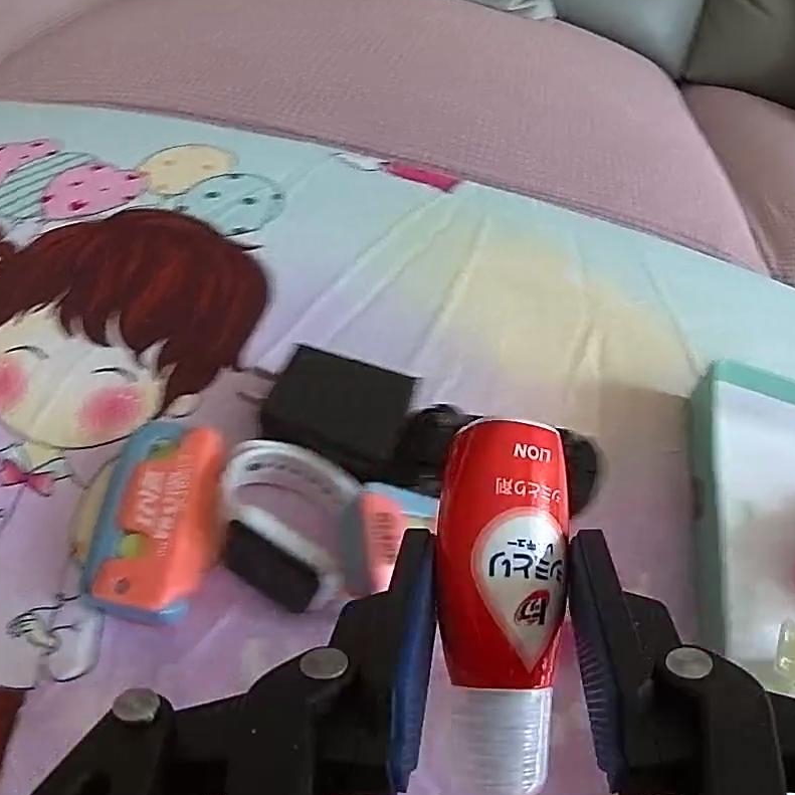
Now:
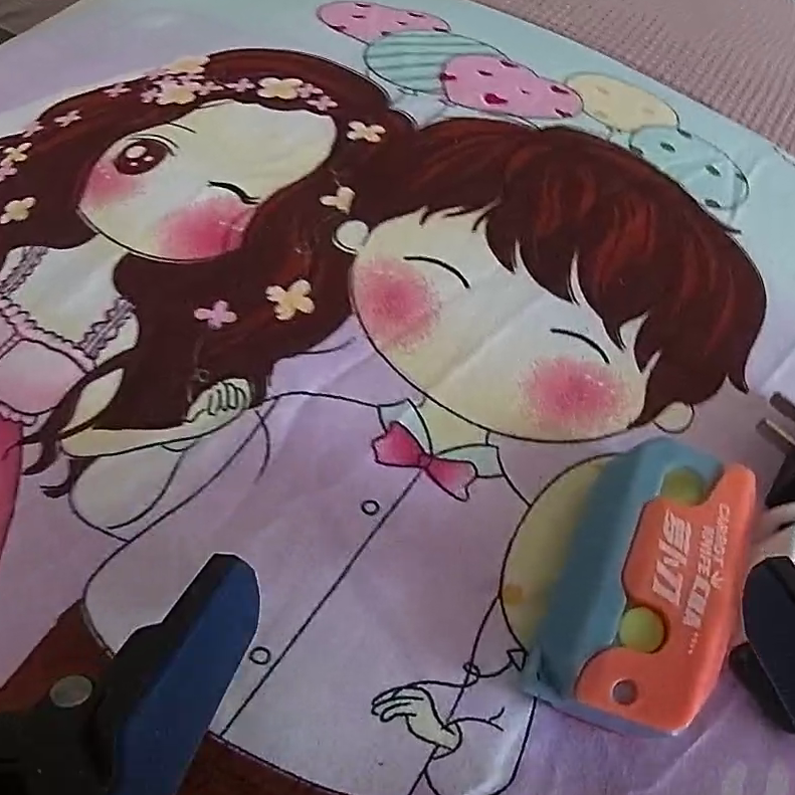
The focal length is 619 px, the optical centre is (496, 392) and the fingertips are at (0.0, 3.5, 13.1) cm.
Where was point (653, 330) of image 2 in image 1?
[173, 347]
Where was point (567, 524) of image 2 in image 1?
[104, 493]
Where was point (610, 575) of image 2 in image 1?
[110, 518]
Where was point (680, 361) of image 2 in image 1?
[192, 364]
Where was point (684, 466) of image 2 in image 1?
[163, 437]
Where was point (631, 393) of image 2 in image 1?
[152, 397]
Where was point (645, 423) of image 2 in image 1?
[161, 415]
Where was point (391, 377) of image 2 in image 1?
[5, 431]
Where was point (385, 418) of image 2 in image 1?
[2, 458]
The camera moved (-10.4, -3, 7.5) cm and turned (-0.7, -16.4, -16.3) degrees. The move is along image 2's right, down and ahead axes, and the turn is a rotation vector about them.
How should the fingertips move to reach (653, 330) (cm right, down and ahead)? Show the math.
Same point in image 1: (173, 347)
Lens distortion: too large to triangulate
Depth by eye ≈ 18.5 cm
Right of the camera = (x − centre x) × depth ÷ focal length = (653 − 496) × 18.5 ÷ 619 = 4.7 cm
Down from the camera = (y − centre y) × depth ÷ focal length = (330 − 392) × 18.5 ÷ 619 = -1.9 cm
Offset = (right, down, depth) − fingertips = (4.7, -1.9, 18.5) − (0.0, 3.5, 13.1) = (4.7, -5.4, 5.4) cm
Between the fingers? no
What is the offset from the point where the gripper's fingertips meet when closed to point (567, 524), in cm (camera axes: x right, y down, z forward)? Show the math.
Same point in image 1: (104, 493)
Lens distortion: too large to triangulate
Depth by eye ≈ 14.9 cm
Right of the camera = (x − centre x) × depth ÷ focal length = (567 − 496) × 14.9 ÷ 619 = 1.7 cm
Down from the camera = (y − centre y) × depth ÷ focal length = (524 − 392) × 14.9 ÷ 619 = 3.2 cm
Offset = (right, down, depth) − fingertips = (1.7, 3.2, 14.9) − (0.0, 3.5, 13.1) = (1.7, -0.3, 1.8) cm
Between the fingers? no
